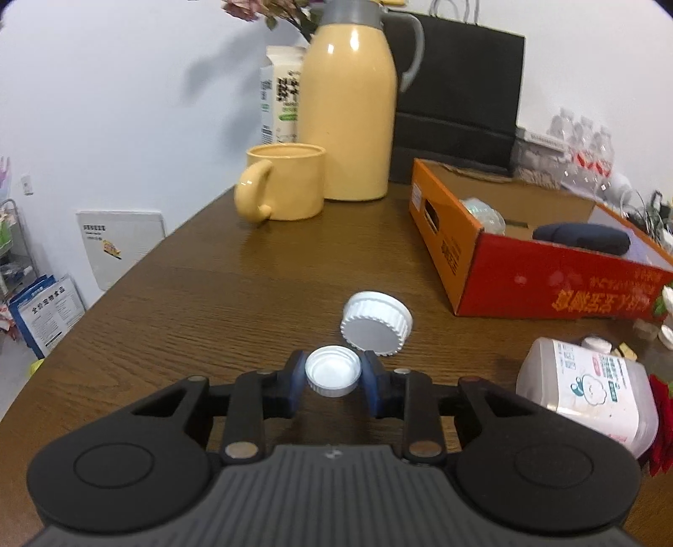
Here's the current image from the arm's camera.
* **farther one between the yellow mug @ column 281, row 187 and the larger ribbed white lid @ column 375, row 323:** The yellow mug.
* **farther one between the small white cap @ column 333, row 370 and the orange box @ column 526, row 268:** The orange box.
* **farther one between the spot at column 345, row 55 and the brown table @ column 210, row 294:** The spot at column 345, row 55.
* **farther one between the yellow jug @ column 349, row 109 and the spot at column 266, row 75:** The spot at column 266, row 75.
